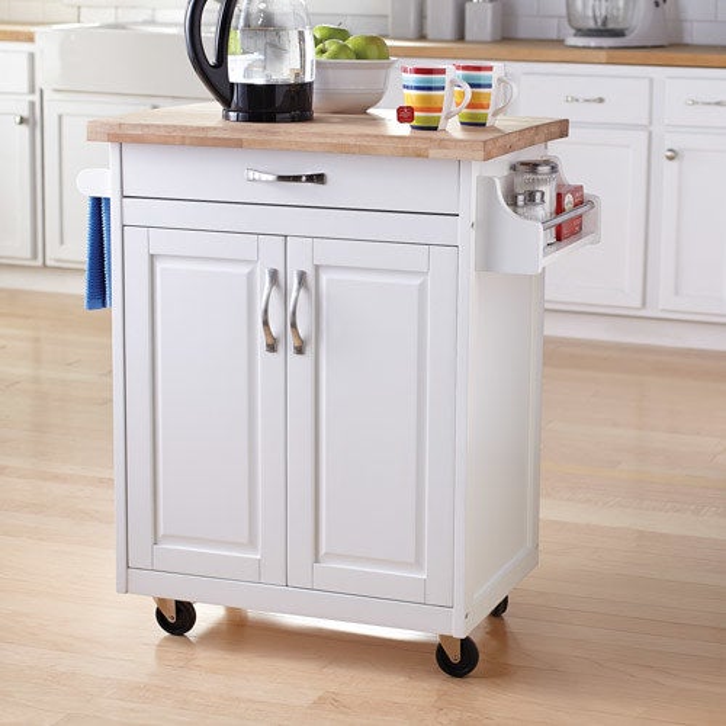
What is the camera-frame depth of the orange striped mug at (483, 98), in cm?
406.9
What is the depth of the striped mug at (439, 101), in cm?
399.8
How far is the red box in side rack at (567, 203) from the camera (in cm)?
424.5
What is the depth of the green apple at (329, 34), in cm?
446.7
